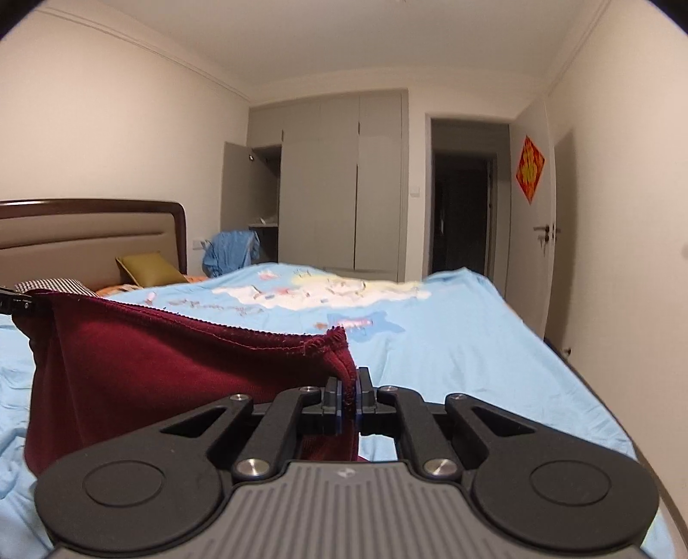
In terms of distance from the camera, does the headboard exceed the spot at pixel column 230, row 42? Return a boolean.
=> False
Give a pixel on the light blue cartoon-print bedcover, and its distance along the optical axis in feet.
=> column 451, row 357, 2.2 feet
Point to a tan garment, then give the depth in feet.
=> Not in frame
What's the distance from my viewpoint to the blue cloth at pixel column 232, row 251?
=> About 9.3 feet
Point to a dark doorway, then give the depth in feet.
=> column 462, row 215, 14.0 feet
